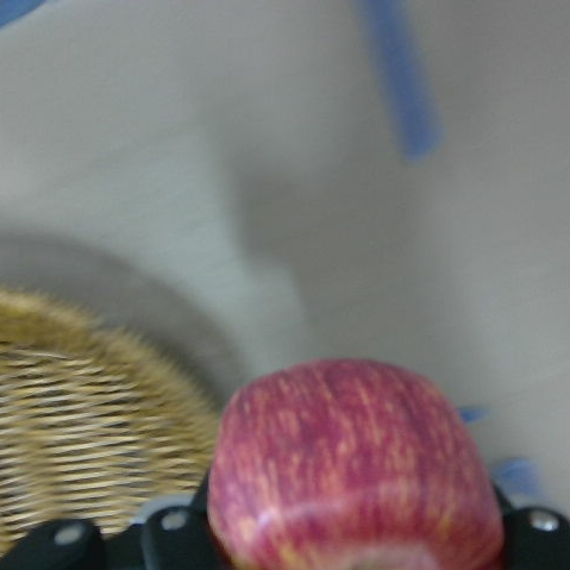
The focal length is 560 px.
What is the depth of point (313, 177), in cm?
22.7
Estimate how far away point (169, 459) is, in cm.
26.1
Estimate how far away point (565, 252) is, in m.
0.238
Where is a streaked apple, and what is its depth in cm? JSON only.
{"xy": [349, 469], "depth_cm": 10.7}
